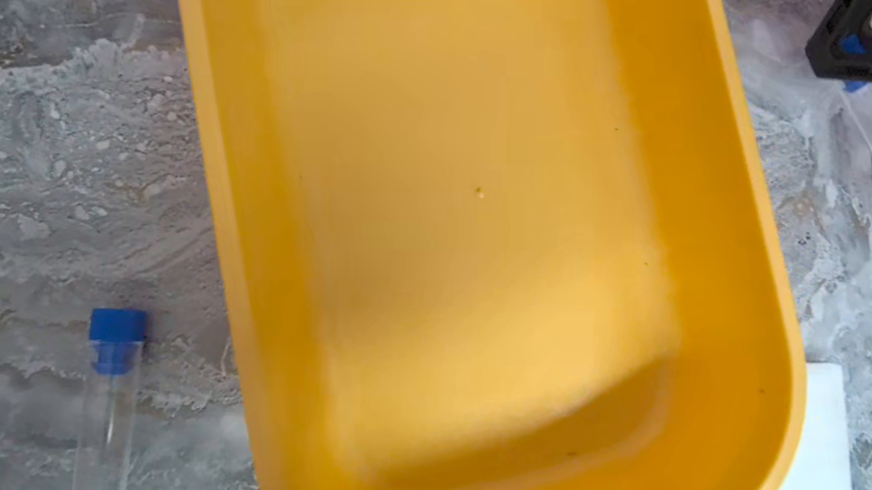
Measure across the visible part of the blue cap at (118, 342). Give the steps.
Real size ≈ 2.0 cm
Edges: (118, 309), (118, 375)
Size in the image = 375 - 309 = 66 px
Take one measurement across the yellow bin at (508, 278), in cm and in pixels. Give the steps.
Real size ≈ 16.3 cm
Edges: (215, 226), (751, 131)
Size in the image = √((751 - 215)² + (226 - 131)²) = 544 px
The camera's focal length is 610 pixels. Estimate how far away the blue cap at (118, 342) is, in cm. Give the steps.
Distance = focal length × real size / size in the image = 610 × 2.0 / 66 = 18.5 cm
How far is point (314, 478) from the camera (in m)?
0.189
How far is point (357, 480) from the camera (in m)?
0.215
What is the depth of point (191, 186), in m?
0.222
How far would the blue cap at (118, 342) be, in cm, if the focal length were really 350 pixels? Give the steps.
Distance = focal length × real size / size in the image = 350 × 2.0 / 66 = 10.6 cm
